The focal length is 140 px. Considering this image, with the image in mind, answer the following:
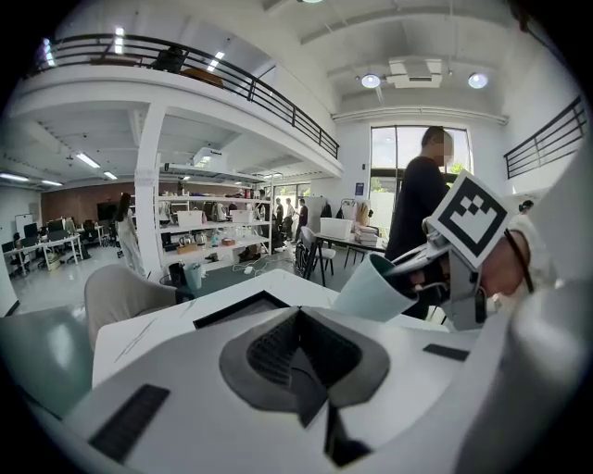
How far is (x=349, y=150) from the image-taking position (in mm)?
4499

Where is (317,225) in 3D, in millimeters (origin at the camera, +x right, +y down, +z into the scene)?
(817, -424, 5266)

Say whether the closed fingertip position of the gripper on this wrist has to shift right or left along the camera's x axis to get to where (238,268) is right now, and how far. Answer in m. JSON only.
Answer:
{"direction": "left", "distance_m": 0.972}

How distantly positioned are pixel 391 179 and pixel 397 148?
3.735 ft

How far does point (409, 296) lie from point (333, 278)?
2164mm

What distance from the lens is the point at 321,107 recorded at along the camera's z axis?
12.143 ft

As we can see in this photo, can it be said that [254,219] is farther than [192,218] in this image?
Yes

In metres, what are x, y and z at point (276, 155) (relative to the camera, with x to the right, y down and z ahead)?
(-0.560, -2.348, 3.715)

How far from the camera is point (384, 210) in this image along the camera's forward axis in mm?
4281

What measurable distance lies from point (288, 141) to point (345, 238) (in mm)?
2412

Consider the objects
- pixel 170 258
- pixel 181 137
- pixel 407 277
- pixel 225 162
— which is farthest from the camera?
pixel 181 137

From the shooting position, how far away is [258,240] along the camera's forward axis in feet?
9.00

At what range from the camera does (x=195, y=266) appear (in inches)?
59.61

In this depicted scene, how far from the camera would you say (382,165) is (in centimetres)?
410.0

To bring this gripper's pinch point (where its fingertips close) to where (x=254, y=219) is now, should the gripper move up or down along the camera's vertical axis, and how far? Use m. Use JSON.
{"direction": "up", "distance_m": 0.416}

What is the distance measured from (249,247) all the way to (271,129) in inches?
95.73

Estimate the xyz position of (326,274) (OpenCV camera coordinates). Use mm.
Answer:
(516, 640, 2274)

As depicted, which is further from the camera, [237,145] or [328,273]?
[237,145]

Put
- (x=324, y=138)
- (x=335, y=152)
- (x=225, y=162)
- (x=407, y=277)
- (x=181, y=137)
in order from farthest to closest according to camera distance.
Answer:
1. (x=335, y=152)
2. (x=324, y=138)
3. (x=181, y=137)
4. (x=225, y=162)
5. (x=407, y=277)

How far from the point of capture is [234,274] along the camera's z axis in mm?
1998

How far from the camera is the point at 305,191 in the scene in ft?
19.68

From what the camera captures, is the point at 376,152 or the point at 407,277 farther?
the point at 376,152

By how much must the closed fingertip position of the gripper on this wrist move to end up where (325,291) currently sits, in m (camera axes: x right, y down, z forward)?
(0.103, 0.150, 0.384)

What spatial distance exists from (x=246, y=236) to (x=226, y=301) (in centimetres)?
269.2

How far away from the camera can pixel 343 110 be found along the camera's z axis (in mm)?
4089

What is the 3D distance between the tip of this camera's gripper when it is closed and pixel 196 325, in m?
0.30

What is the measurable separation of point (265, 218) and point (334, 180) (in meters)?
3.46
